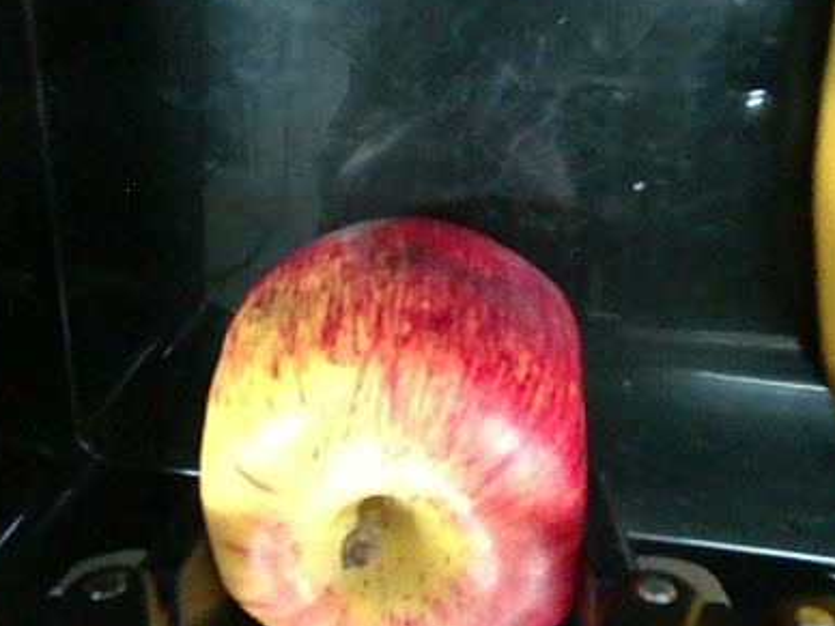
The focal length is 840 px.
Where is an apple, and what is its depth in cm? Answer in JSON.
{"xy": [397, 439], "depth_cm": 11.9}
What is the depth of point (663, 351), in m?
0.187
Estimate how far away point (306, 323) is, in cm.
12.5
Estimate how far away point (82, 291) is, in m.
0.198
